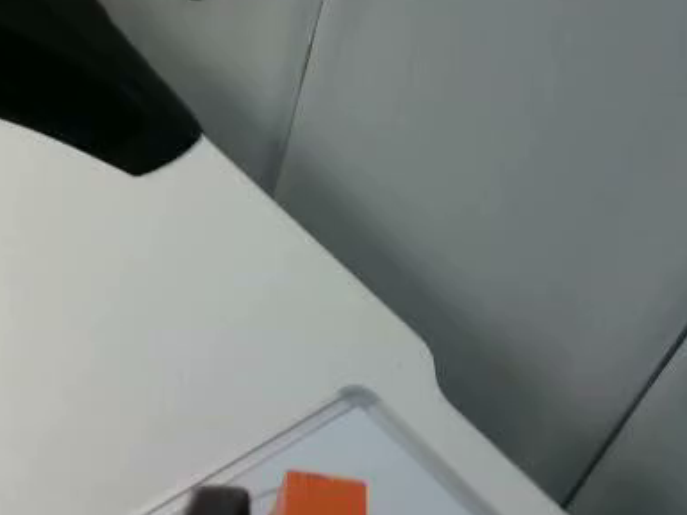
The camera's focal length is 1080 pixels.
How far does the camera sit from the point at (331, 212)? Round it.
100 cm.

The point at (514, 419) is less than 40 cm from camera, true? True or false?
False.

In this picture, how far from the camera is the point at (457, 4)? Round it.
79 cm.

How much farther than the point at (68, 441) is the point at (484, 421) from the camera? Round it.
19 cm.

